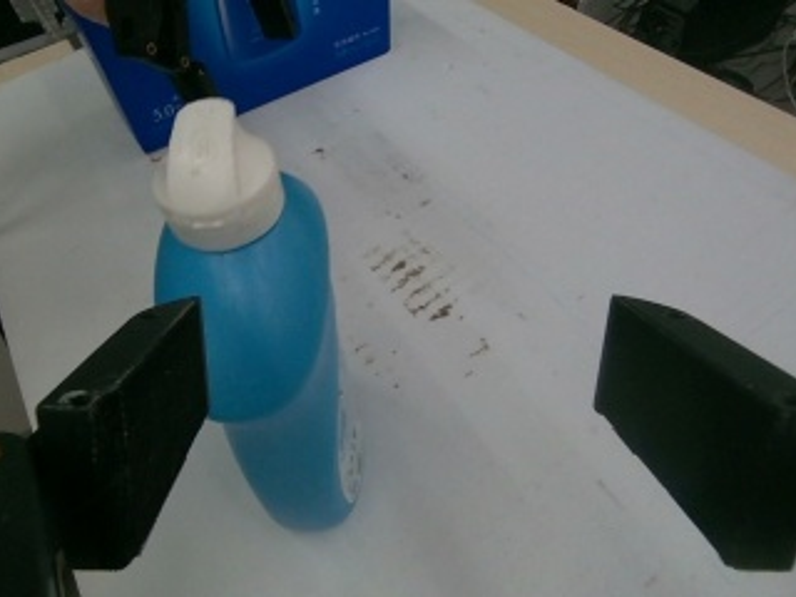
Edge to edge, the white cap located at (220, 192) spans 31 mm.
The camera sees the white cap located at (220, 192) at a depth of 130 mm.
